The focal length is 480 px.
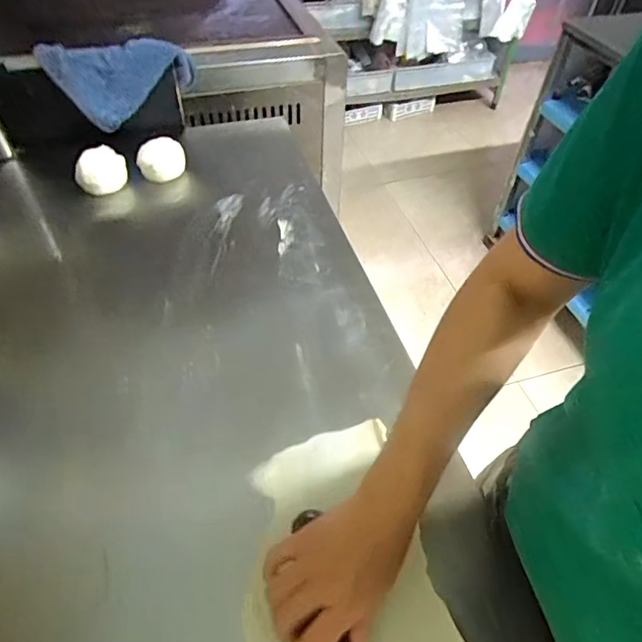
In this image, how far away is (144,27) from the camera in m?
1.166

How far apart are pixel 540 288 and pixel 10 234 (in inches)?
34.82

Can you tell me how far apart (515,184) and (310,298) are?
139.0cm

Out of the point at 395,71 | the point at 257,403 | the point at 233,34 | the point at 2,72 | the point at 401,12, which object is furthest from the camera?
the point at 395,71

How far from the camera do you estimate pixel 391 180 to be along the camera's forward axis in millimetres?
2097

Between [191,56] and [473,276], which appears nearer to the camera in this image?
[473,276]

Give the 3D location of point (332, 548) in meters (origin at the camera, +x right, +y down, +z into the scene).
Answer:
(0.009, 0.177, 0.379)

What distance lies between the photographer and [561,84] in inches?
58.50

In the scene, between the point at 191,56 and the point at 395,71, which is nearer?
the point at 191,56

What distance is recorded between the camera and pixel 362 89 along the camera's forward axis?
89.72 inches

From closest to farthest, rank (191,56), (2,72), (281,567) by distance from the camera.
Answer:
(281,567) < (2,72) < (191,56)

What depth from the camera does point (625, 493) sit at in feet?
0.636

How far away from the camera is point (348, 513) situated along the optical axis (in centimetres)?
39.0

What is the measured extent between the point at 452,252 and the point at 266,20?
1062 millimetres

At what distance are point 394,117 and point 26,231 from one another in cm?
203.2

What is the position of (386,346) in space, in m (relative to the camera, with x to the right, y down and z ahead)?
(0.083, 0.032, 0.614)

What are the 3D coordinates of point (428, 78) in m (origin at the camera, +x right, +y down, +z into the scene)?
(0.526, -1.188, 2.379)

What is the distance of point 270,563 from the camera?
39.2 cm

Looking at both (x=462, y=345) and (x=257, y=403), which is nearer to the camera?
(x=462, y=345)

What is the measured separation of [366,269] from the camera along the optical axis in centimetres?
176.9

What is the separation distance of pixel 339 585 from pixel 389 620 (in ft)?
0.299

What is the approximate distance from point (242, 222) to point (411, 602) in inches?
21.67

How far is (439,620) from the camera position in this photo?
0.420 metres
